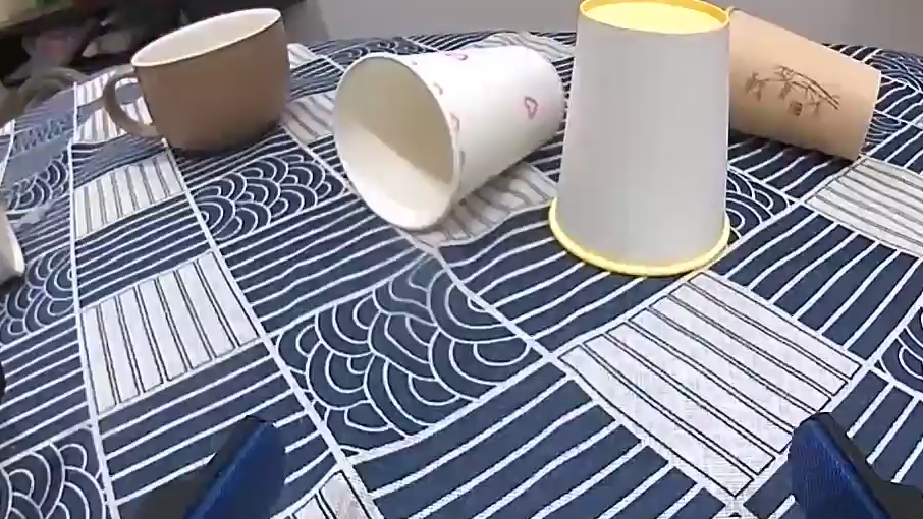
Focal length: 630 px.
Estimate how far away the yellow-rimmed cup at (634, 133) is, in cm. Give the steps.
Actual size ≈ 6.0 cm
Edge pixels: (565, 133), (727, 133)
Apparent size = 727 - 565 = 162 px
Depth = focal length * actual size / apparent size = 630 * 6.0 / 162 = 23.3 cm
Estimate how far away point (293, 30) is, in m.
1.068
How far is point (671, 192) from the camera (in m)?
0.220
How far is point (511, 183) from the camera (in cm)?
29.3
